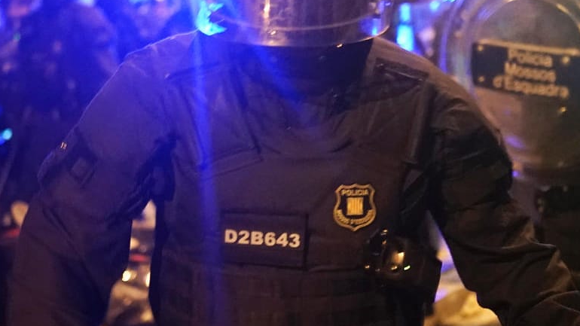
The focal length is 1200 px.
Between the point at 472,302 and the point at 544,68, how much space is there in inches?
136

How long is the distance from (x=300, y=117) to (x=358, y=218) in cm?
25

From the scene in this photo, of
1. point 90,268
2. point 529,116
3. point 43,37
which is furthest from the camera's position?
point 43,37

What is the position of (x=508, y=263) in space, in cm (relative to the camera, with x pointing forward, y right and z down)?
(261, 48, 22)

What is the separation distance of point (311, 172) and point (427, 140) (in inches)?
10.9

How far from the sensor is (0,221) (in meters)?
9.10

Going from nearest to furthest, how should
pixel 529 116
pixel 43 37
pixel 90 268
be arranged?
pixel 90 268
pixel 529 116
pixel 43 37

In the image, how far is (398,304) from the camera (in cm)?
256

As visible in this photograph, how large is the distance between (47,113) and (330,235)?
6439 mm

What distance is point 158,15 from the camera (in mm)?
11936

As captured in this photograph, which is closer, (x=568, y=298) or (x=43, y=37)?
(x=568, y=298)

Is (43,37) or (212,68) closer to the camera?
(212,68)

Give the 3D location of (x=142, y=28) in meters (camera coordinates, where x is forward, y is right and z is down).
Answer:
(11.32, -1.39, -1.27)

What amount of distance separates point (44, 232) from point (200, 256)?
33cm

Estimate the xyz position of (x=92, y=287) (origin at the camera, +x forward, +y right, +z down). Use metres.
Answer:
(2.49, -0.41, 0.26)

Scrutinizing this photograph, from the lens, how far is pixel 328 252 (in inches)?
97.5

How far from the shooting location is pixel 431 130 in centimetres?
258

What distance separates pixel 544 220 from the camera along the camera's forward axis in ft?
15.3

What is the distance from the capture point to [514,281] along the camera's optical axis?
2.60 m

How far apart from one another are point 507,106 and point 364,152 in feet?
6.84

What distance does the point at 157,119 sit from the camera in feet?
8.23

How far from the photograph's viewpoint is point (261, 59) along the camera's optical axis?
102 inches
